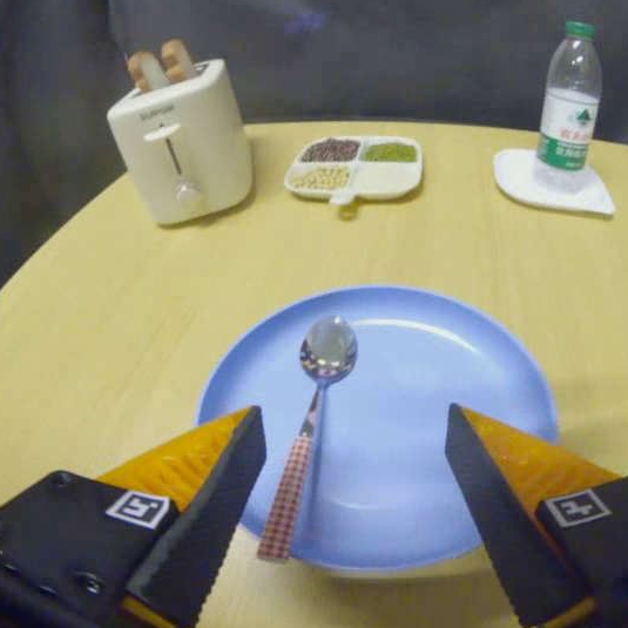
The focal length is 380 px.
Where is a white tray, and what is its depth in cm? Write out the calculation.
Position in the image: (383, 180)
Opposite edges: (288, 170), (421, 170)
Size in the image = 421 − 288 = 133 px
Physical size ≈ 16.6 cm
Depth = focal length × physical size ÷ size in the image = 380 × 16.6 ÷ 133 = 47.4 cm
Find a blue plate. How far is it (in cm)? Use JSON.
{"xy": [383, 520], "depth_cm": 16.2}
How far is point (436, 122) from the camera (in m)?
0.649
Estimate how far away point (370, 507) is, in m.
0.172
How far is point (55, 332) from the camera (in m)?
0.299
